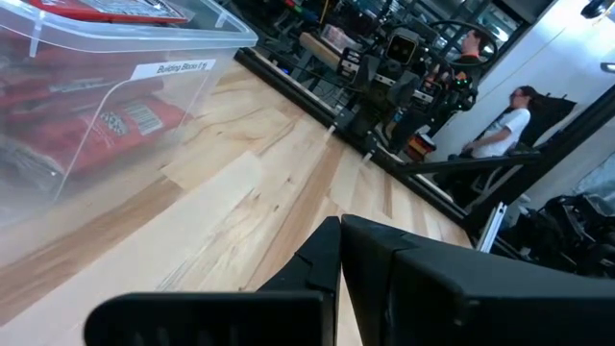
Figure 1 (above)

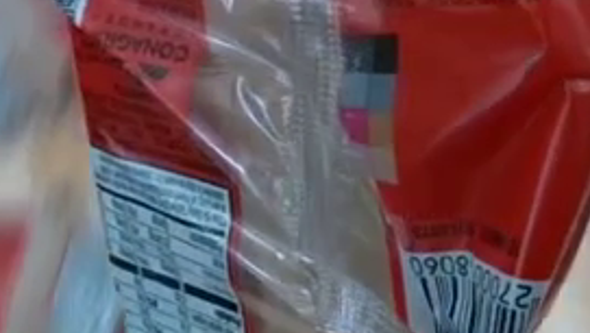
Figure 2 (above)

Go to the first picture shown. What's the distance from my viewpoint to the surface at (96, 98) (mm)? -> approx. 214 millimeters
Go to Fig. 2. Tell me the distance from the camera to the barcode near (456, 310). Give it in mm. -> approx. 100 millimeters
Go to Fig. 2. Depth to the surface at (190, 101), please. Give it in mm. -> approx. 133 millimeters
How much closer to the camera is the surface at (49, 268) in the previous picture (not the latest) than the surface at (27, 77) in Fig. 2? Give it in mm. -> 279 millimeters
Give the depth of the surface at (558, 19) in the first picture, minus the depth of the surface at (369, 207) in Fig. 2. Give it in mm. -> 2877 millimeters
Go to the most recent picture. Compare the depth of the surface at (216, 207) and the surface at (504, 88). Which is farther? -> the surface at (216, 207)
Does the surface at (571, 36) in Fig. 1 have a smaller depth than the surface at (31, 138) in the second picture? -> no
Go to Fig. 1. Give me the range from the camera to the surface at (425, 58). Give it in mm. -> approx. 541 millimeters
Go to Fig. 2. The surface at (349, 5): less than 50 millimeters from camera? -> no
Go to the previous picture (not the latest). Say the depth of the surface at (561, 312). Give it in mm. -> approx. 35 millimeters
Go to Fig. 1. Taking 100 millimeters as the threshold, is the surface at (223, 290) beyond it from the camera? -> yes
